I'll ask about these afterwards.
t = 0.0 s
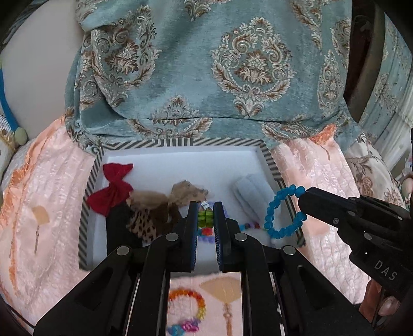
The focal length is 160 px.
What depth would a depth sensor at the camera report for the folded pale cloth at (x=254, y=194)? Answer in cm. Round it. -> 23 cm
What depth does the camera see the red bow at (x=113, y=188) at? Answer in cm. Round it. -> 22 cm
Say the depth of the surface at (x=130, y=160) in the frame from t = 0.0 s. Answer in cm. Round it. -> 28 cm
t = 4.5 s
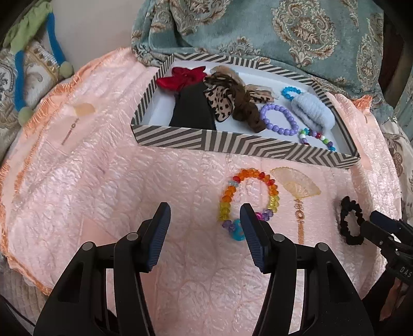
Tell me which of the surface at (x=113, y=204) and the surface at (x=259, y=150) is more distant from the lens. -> the surface at (x=259, y=150)
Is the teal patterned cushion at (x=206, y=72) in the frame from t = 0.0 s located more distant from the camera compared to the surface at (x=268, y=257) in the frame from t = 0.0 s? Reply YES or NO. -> YES
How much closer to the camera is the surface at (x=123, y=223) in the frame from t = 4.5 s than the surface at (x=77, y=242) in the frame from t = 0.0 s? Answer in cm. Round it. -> 4 cm
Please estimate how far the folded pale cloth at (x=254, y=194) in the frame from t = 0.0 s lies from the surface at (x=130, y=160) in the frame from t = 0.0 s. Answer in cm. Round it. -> 23 cm
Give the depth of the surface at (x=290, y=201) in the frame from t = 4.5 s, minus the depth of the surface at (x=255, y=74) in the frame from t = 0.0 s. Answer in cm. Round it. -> -16 cm
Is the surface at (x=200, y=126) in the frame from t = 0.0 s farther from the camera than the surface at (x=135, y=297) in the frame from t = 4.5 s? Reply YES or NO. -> YES
